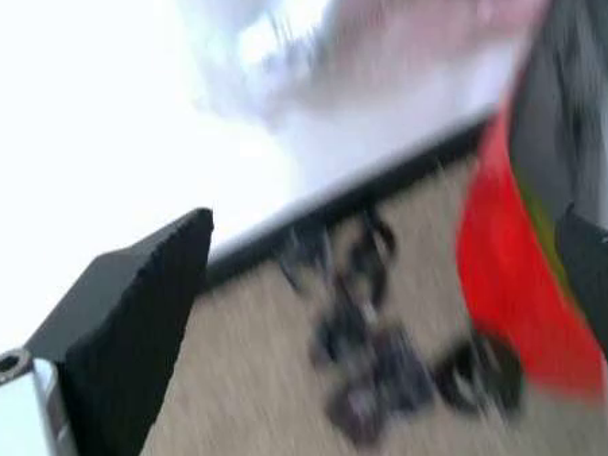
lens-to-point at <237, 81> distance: 35 centimetres
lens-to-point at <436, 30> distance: 35 centimetres
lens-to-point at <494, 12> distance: 35 centimetres
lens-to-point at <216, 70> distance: 34 centimetres
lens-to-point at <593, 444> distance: 39 centimetres
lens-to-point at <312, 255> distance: 54 centimetres
